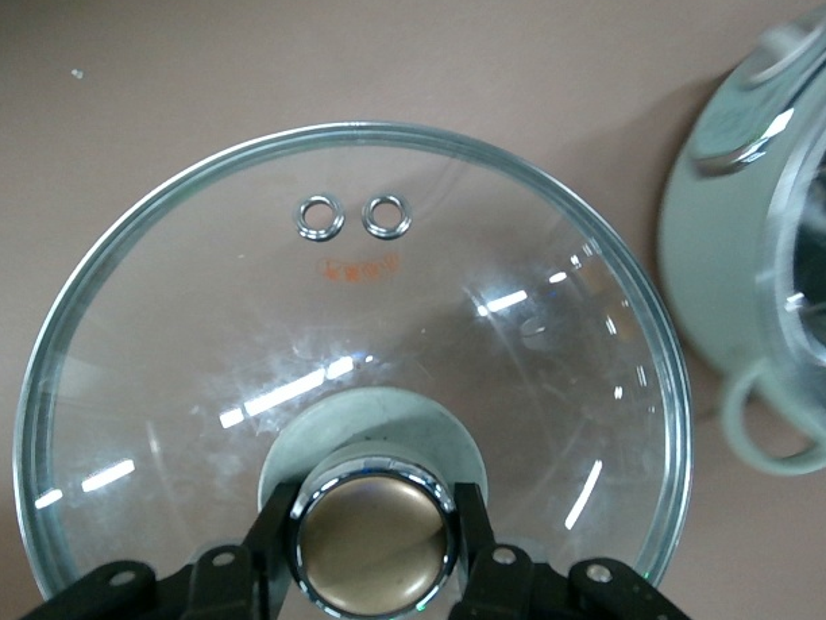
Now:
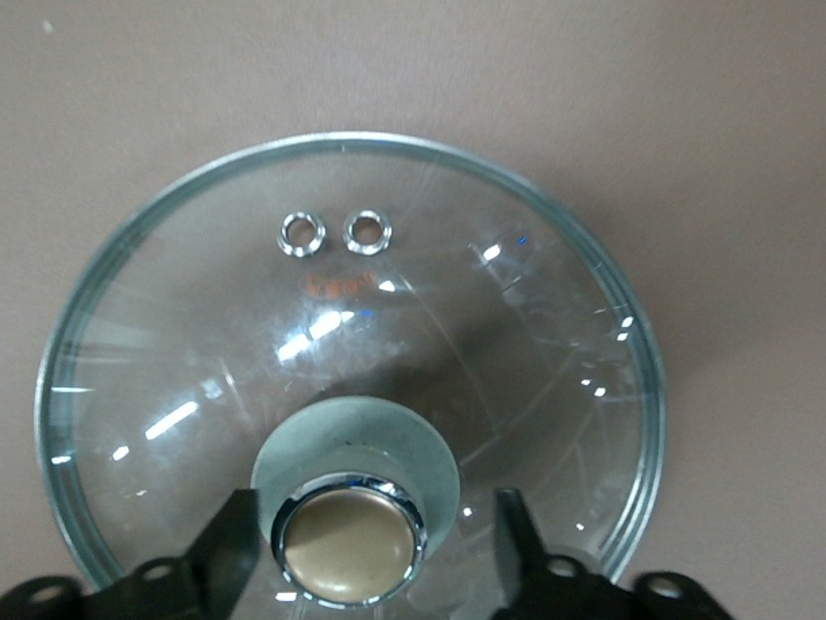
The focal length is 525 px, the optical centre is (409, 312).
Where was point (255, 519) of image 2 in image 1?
on the gripper
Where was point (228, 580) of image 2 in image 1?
on the gripper
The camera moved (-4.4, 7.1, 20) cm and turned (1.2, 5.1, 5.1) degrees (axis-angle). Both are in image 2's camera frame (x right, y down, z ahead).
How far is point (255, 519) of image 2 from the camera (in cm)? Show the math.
Match in image 1: it moves with the camera, so can't triangulate
Depth ≈ 15.0 cm
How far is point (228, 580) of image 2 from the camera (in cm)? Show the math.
Match in image 1: it moves with the camera, so can't triangulate
Depth ≈ 12.9 cm
